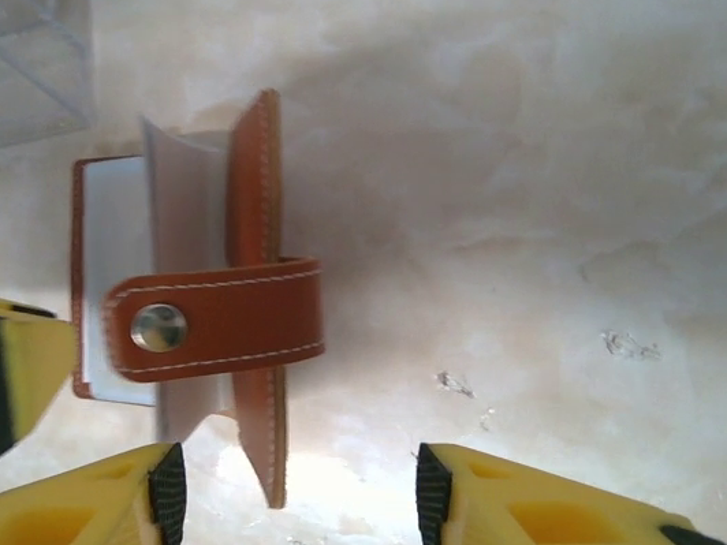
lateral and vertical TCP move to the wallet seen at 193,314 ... left: 2.6 cm / up: 0.5 cm
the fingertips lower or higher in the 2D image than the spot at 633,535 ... higher
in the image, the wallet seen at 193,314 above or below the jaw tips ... above
